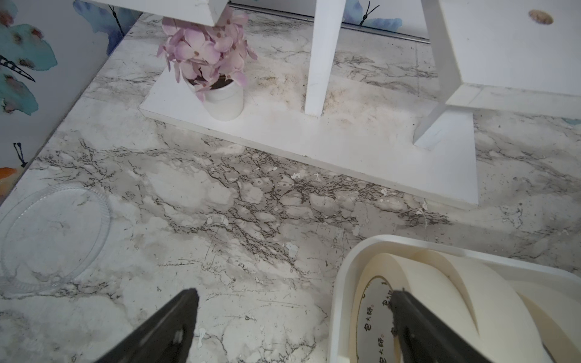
Q: With the camera turning rightward, would whatever is at the centre of the current view leave the shot earlier or later than the roll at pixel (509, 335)? Return JSON.
A: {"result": "earlier"}
Q: In photo terms, if a rope tied to the roll is pulled rightwards, does the roll move toward the centre or away from the centre? Return JSON.
A: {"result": "away from the centre"}
